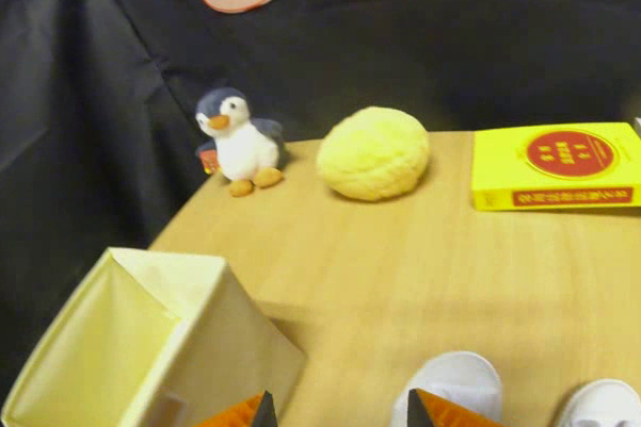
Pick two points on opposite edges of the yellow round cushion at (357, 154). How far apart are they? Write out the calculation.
True span ≈ 15.4 cm
Opposite edges: (317, 154), (431, 154)
Span in the image = 431 - 317 = 114 px
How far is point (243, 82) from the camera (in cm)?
76.8
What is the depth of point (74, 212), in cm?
76.3
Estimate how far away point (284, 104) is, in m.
0.779
